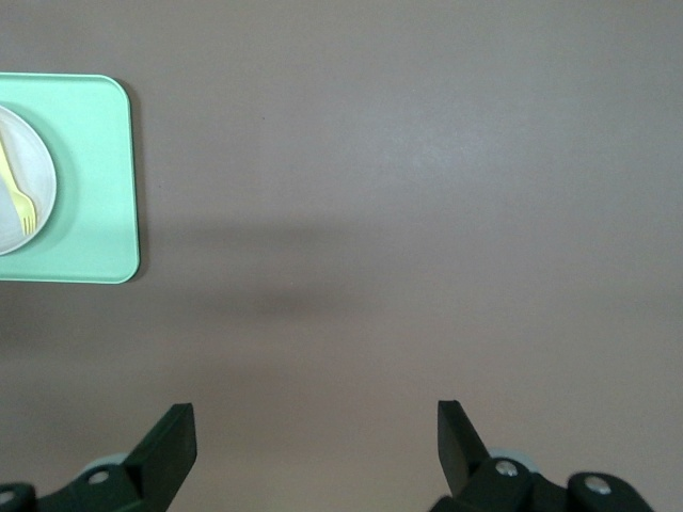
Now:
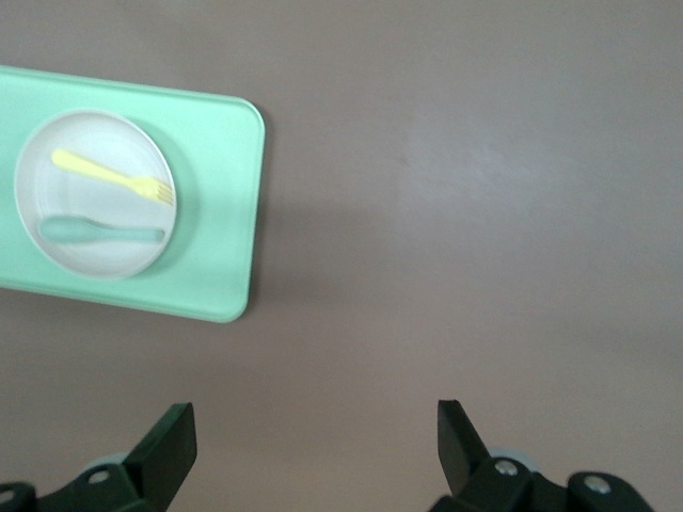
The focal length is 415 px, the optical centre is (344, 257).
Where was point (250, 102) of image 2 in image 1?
[110, 77]
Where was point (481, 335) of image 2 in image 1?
[354, 267]
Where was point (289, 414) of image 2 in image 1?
[196, 363]
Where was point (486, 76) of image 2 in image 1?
[319, 29]
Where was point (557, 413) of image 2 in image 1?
[433, 330]
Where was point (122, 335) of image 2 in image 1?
[32, 310]
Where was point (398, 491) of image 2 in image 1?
[305, 421]
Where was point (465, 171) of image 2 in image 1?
[315, 118]
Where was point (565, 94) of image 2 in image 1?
[391, 37]
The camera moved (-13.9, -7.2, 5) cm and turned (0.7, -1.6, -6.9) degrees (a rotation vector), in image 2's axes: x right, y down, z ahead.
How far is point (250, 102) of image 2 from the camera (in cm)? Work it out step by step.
Same point in image 1: (110, 77)
Lens distortion: small
Corrected for the turn = (110, 77) rotated by (-0.7, 1.6, 6.9) degrees = (149, 60)
Shift in x = 149 - 250 = -101 px
Pixels from centre = 149 - 344 = -195 px
Depth = (focal length × move right - pixels from centre × move ahead) / shift = (415 × (-13.9) - (-195) × 5) / (-101) = (-5768.5 - (-975)) / (-101) = -4793.5 / (-101) = 47.5 cm
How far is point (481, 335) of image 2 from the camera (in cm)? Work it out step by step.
Same point in image 1: (354, 267)
Lens distortion: small
Corrected for the turn = (354, 267) rotated by (-0.7, 1.6, 6.9) degrees = (364, 274)
Shift in x = 364 - 481 = -117 px
Pixels from centre = 364 - 344 = 20 px
Depth = (focal length × move right - pixels from centre × move ahead) / shift = (415 × (-13.9) - 20 × 5) / (-117) = (-5768.5 - 100) / (-117) = -5868.5 / (-117) = 50.2 cm
